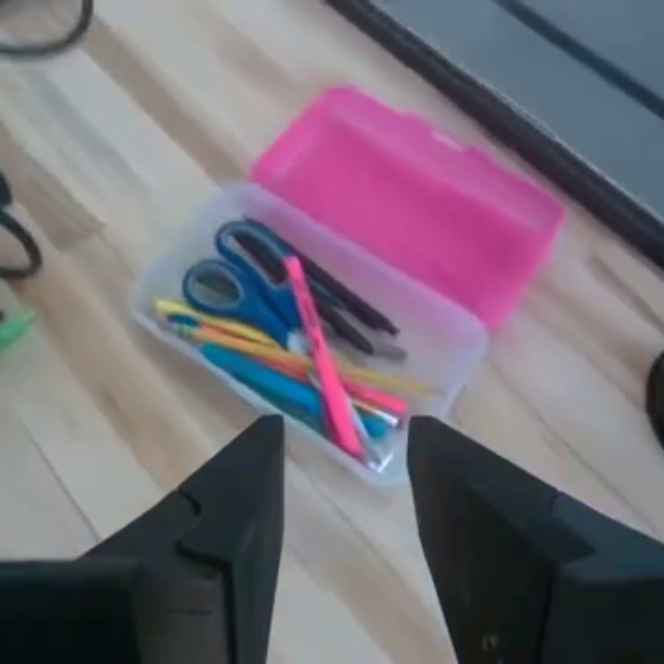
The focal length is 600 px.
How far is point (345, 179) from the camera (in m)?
0.486
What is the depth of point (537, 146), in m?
0.505
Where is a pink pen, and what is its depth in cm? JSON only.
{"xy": [336, 404], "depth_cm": 37.8}
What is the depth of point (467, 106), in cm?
53.2
